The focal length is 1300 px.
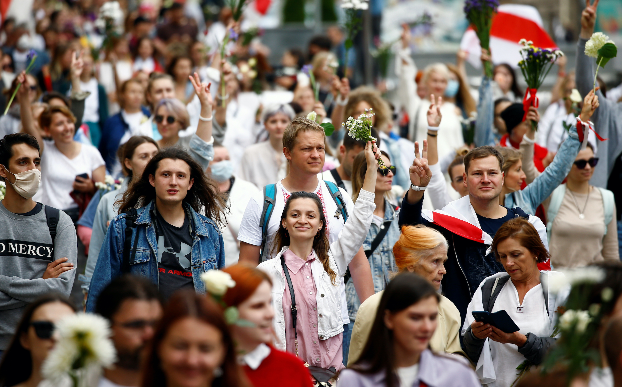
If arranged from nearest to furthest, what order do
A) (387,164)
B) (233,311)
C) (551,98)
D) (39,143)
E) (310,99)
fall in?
(233,311) → (387,164) → (39,143) → (310,99) → (551,98)

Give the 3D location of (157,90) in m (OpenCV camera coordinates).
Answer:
(-1.89, -1.27, 16.06)

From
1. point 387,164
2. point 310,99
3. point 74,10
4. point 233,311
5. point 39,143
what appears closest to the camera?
point 233,311

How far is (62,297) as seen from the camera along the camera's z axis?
676cm

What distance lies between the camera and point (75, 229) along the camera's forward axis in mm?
10047

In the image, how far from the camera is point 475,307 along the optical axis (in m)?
8.91

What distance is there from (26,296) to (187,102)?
921 centimetres

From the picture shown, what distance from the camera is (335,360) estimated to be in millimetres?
8953

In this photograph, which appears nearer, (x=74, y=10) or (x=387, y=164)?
(x=387, y=164)

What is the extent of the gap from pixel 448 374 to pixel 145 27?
1915 centimetres

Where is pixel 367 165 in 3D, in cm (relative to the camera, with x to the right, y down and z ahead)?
(43, -21, 1005)

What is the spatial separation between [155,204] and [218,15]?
814 inches

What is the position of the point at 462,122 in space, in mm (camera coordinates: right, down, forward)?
(1954, -914, 16766)

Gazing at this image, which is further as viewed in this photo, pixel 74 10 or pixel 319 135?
pixel 74 10

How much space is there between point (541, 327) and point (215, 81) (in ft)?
26.6

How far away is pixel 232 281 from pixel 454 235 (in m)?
3.90

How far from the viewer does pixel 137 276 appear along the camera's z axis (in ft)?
23.0

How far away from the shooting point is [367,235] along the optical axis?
35.7ft

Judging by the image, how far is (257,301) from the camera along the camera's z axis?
21.1 feet

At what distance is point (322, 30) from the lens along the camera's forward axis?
32937 millimetres

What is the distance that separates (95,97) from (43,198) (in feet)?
19.4

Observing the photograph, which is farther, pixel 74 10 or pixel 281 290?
pixel 74 10

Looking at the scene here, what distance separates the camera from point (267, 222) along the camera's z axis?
384 inches
